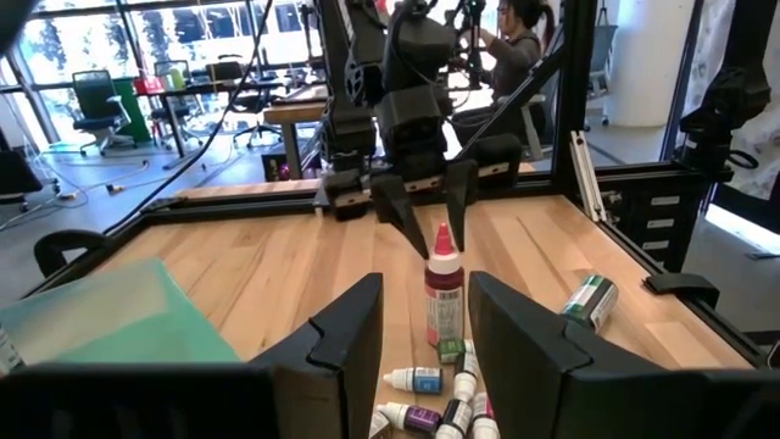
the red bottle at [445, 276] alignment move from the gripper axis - 3.3 cm right, 10.0 cm down.
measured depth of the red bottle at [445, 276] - 33.2 cm.
